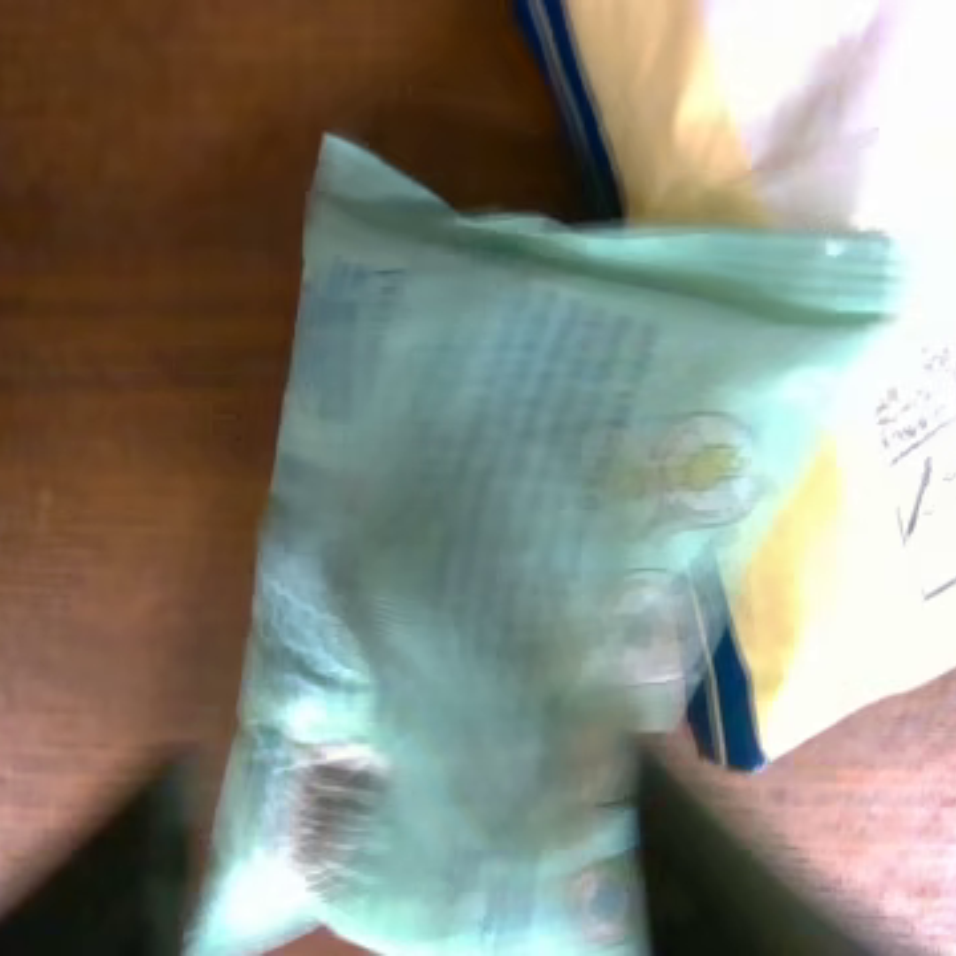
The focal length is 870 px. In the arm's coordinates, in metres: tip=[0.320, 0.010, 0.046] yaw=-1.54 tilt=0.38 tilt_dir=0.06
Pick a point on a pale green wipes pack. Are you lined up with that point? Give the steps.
Pale green wipes pack: pixel (561, 383)
Going straight down, the gripper lands at: (411, 709)
Error right in the picture ~ 0.019 m
Error up in the picture ~ 0.044 m
Picture right, in the arm's axes = (cos(yaw), sin(yaw)) = (cos(-1.54), sin(-1.54)) = (0.031, -1.000)
Picture up, in the arm's axes = (-sin(yaw), cos(yaw)) = (1.000, 0.031)
Move = error right * picture right + error up * picture up = 0.019 * (0.031, -1.000) + 0.044 * (1.000, 0.031) = (0.045, -0.018) m
New position = tip + move = (0.320, 0.010) + (0.045, -0.018) = (0.365, -0.008) m
Distance to move = sqrt(0.045**2 + (-0.018)**2) = 0.048 m
Lined up (within 0.02 m)? 0.048 >= 0.02, so no
